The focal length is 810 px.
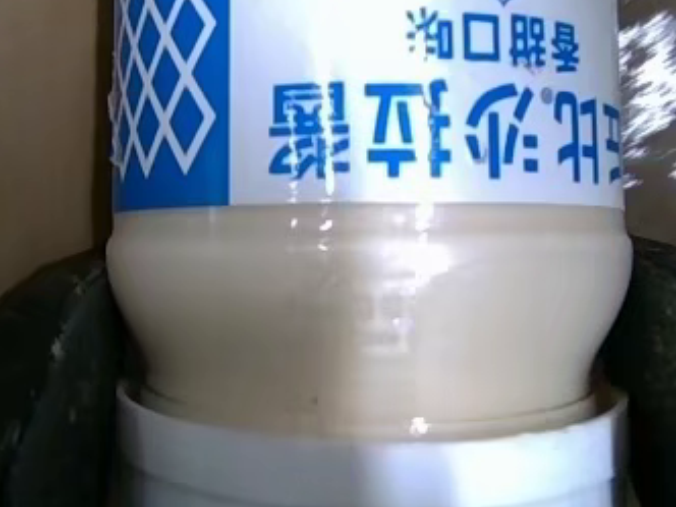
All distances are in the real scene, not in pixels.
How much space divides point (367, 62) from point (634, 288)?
1.53 inches

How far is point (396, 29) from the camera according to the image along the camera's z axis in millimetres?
71

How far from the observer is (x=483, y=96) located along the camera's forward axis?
72mm

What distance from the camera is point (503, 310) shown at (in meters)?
0.073

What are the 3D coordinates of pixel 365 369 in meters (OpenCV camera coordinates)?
(0.002, 0.010, 0.070)

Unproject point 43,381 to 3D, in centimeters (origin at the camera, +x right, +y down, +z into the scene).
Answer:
(-2.4, 1.1, 6.6)

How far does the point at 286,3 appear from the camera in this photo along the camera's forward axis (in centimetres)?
7.1

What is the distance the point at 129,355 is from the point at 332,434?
0.027m

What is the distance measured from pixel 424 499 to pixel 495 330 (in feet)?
0.051

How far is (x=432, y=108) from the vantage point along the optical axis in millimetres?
71

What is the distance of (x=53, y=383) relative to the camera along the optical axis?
0.068 metres

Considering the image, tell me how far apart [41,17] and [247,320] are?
4.8 centimetres

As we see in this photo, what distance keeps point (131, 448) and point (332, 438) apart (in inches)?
0.86

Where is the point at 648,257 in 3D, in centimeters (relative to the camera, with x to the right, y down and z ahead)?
(3.2, 0.0, 8.7)

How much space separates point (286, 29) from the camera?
0.071m

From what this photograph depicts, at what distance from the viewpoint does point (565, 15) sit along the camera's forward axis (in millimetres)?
78

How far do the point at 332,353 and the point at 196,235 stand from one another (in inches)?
0.64

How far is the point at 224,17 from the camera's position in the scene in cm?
7.3
